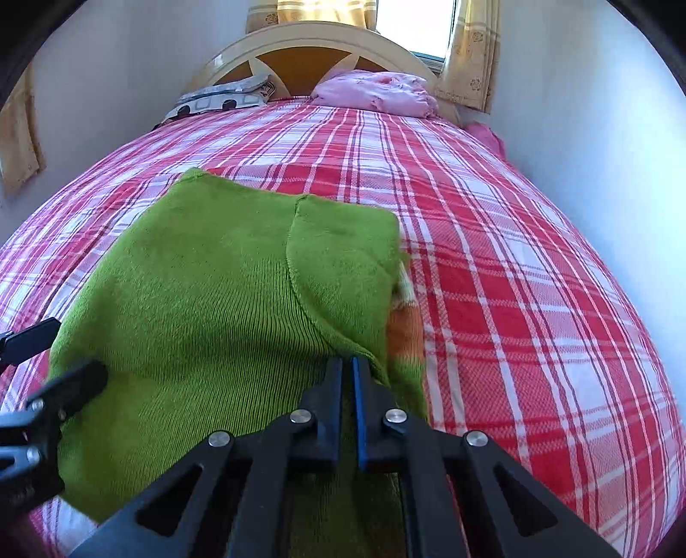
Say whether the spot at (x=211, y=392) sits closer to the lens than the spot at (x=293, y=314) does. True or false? True
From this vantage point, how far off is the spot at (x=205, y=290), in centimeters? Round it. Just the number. 12
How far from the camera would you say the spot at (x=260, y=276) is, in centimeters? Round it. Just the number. 14
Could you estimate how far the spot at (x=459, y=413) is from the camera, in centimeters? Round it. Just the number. 13
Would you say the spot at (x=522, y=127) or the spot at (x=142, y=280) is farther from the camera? spot at (x=522, y=127)
